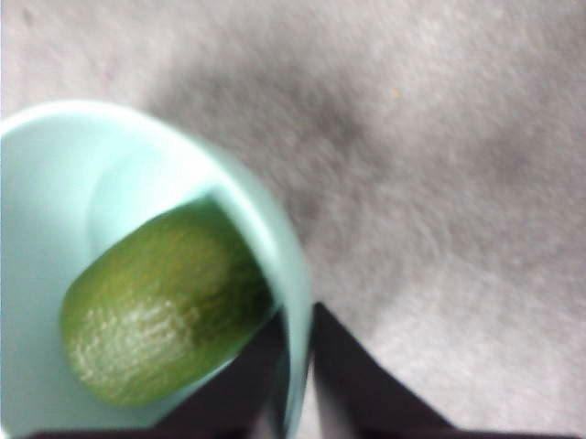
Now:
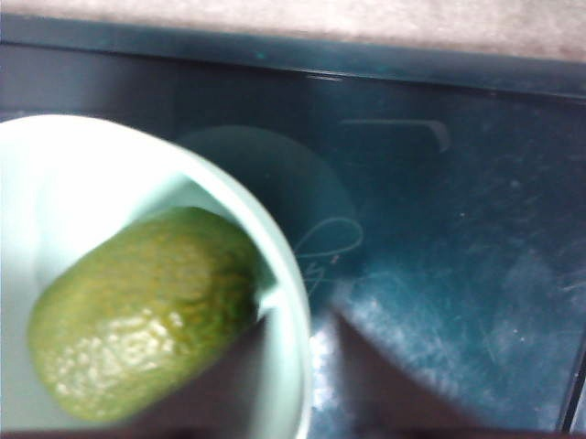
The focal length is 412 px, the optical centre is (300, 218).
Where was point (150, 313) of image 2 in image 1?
moved
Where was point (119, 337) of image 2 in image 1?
moved
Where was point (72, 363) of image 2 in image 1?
moved
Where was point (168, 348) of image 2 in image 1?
moved
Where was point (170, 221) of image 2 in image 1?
moved
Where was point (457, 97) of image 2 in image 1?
out of view
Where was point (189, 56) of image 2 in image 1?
out of view
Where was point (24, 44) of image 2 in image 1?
out of view
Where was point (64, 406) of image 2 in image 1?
moved
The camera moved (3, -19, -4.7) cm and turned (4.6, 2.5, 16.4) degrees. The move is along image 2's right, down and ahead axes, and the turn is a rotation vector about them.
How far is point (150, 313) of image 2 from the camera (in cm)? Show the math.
In image 1: it moved, so can't triangulate
Depth by eye ≈ 9.4 cm
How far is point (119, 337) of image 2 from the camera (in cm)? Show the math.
In image 1: it moved, so can't triangulate
Depth by eye ≈ 9.3 cm
